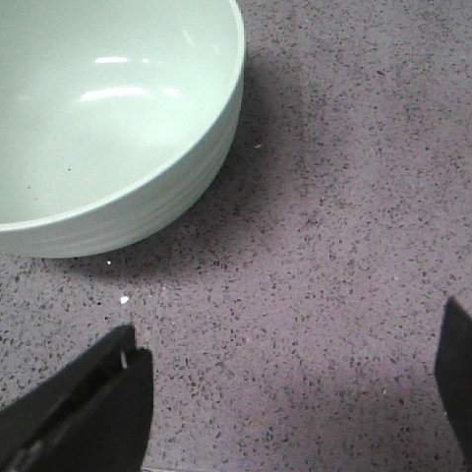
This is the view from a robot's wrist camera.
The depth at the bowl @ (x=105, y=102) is 0.335 m.
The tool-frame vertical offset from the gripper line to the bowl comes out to 0.032 m up.
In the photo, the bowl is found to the left of the gripper.
